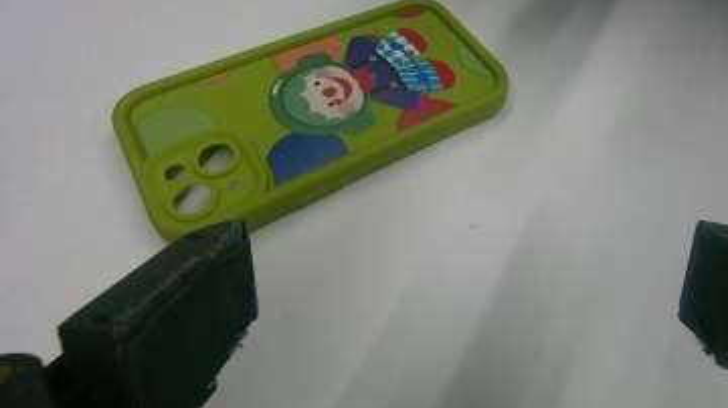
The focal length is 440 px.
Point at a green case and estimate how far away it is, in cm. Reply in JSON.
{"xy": [251, 132], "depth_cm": 16.7}
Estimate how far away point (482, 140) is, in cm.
18.7
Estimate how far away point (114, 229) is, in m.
0.153
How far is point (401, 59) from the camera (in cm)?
19.4
